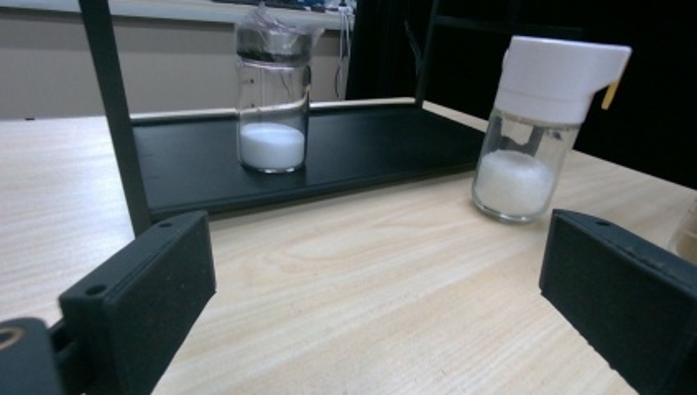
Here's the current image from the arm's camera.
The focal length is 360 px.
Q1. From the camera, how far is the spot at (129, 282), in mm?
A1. Its depth is about 61 mm.

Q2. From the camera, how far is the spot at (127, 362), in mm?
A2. Its depth is about 60 mm.

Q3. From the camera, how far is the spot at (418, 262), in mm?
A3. Its depth is about 220 mm.

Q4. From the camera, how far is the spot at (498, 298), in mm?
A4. Its depth is about 198 mm.

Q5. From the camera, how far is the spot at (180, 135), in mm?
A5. Its depth is about 344 mm.

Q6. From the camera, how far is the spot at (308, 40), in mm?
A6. Its depth is about 261 mm.

